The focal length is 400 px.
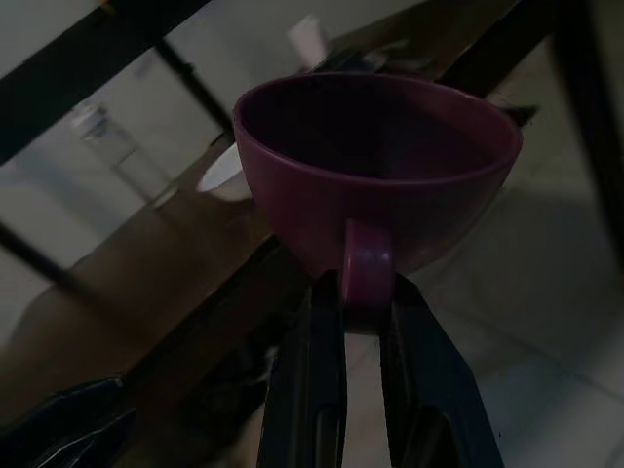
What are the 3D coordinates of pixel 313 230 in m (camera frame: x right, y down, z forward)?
(0.000, 0.001, 0.110)

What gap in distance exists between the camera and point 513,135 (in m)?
0.124

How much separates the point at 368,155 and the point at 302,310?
10.8cm

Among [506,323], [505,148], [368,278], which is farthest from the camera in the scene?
[506,323]

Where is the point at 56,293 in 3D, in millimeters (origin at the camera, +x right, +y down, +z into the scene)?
(-548, 140, 845)

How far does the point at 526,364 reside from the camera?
2.625 ft

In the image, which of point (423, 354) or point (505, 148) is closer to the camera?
point (423, 354)

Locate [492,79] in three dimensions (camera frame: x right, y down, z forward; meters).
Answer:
(0.201, -0.166, 0.440)

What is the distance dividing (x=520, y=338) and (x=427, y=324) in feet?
2.924

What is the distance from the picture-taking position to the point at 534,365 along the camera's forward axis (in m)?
0.792

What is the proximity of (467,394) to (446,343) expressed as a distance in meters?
0.013

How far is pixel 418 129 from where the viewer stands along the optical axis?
170 millimetres

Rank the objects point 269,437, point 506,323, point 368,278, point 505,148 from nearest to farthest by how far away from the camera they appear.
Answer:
point 269,437, point 368,278, point 505,148, point 506,323

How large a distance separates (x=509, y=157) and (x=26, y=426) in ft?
0.916

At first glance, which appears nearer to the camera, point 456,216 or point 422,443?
point 422,443

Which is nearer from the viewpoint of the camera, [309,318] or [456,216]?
[309,318]

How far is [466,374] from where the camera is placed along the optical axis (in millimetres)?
74

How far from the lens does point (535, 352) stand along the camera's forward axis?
2.644ft

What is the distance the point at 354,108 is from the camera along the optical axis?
170mm

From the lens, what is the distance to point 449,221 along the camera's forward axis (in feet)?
0.348

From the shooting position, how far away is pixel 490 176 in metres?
0.103

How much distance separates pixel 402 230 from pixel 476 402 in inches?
1.78

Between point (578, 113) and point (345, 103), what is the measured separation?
0.537 metres
